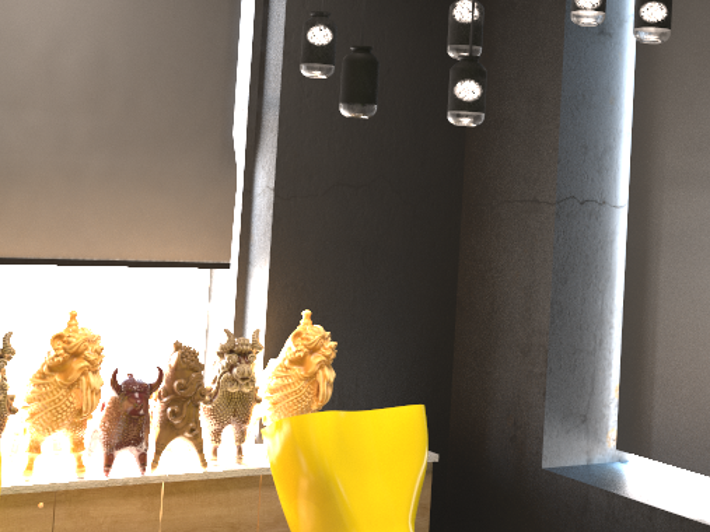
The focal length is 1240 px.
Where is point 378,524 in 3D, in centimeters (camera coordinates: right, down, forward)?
(8, 95, 478)

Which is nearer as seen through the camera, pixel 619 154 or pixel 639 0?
pixel 639 0

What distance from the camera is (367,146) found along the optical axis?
5995 mm

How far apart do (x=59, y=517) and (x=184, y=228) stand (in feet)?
4.79

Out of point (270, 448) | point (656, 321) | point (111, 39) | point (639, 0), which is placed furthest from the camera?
point (656, 321)

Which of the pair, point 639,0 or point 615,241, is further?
point 615,241

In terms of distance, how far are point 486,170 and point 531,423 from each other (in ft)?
4.06

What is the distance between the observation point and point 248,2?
587 centimetres

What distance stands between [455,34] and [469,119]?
30.1 meters

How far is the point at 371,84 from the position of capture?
395 cm

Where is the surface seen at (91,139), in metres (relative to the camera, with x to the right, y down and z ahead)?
(-1.17, -0.56, 5.43)

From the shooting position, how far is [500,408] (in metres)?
6.10

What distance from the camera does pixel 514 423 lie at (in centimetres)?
601

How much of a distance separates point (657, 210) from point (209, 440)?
231cm

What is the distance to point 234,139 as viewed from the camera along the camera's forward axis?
5956 mm

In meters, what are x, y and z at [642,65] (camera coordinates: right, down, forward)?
(1.37, -0.96, 5.91)

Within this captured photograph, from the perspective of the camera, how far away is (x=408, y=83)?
6.10 meters

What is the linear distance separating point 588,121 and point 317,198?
1329mm

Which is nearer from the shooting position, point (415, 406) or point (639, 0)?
point (639, 0)

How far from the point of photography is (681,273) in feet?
18.8

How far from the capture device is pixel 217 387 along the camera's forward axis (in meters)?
5.24

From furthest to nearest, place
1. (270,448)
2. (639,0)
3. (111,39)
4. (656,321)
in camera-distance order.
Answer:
(656,321) → (111,39) → (270,448) → (639,0)

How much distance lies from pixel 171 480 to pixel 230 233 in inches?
50.6
